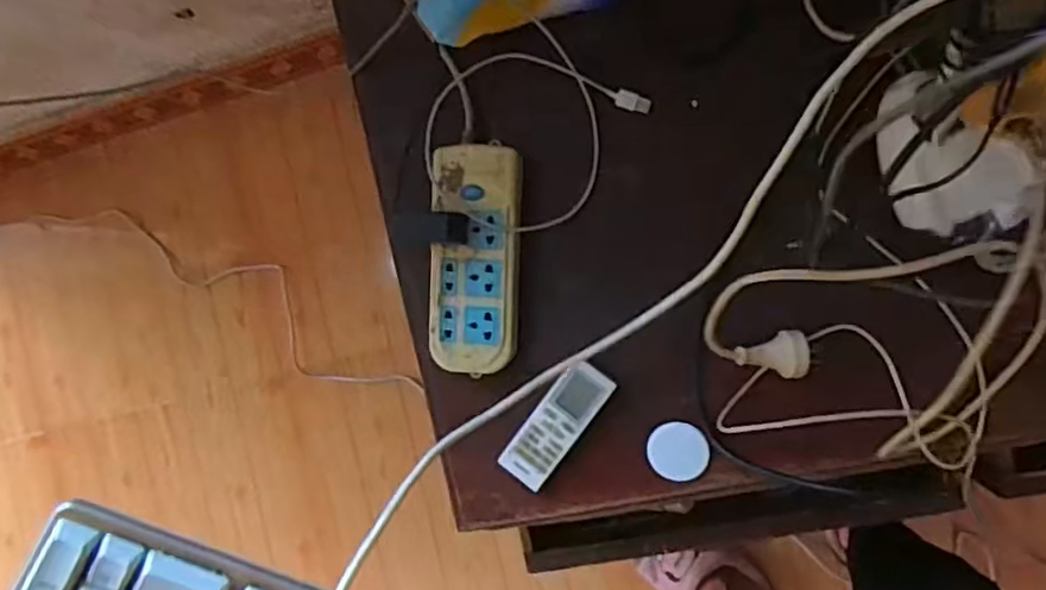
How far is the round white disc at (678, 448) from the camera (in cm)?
63.3
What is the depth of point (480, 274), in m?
0.620
